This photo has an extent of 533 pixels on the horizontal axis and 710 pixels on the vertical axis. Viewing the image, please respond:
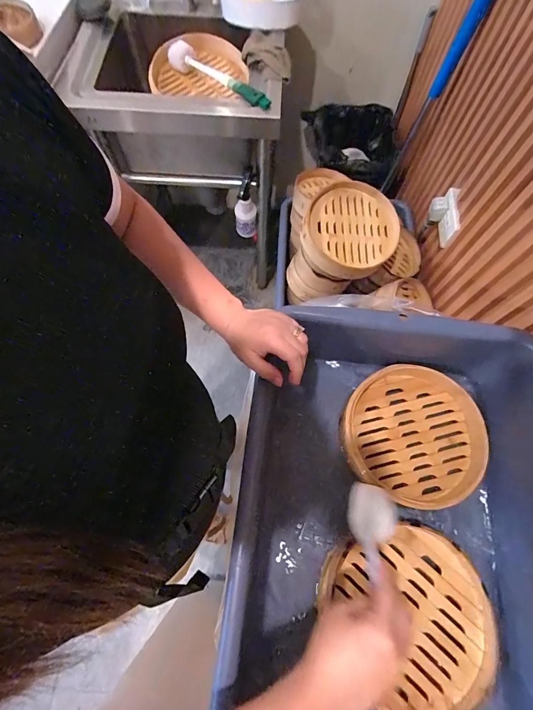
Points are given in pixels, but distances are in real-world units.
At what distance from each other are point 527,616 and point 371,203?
74.3cm

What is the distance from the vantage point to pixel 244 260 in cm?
157.1

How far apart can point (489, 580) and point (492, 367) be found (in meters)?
0.294

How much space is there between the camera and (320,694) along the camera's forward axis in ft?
0.835

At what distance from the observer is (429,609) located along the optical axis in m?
0.422

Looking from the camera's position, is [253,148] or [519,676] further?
[253,148]

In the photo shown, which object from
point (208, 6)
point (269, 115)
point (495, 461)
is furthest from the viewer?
point (208, 6)

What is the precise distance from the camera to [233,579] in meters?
0.345

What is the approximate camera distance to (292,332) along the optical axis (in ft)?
1.337

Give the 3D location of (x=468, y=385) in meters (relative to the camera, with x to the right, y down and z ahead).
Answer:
(0.307, 0.046, 0.509)

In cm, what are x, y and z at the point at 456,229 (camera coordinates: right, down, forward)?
(42.1, -27.8, 74.3)

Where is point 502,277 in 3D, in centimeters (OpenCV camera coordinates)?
(42.1, -13.7, 59.7)

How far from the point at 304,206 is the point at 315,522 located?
26.61 inches

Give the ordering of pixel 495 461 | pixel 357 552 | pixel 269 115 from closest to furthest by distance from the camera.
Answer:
pixel 357 552
pixel 495 461
pixel 269 115

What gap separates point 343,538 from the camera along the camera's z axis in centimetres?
48.0

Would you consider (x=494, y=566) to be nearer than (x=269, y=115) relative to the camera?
Yes

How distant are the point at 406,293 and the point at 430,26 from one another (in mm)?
758

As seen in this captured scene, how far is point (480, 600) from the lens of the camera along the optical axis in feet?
1.382

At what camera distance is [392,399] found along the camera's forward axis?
53.3cm

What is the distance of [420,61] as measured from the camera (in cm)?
102.9

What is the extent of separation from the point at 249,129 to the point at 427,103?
0.456m

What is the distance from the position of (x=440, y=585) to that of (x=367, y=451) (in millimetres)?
183

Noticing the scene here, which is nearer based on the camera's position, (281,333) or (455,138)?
(281,333)
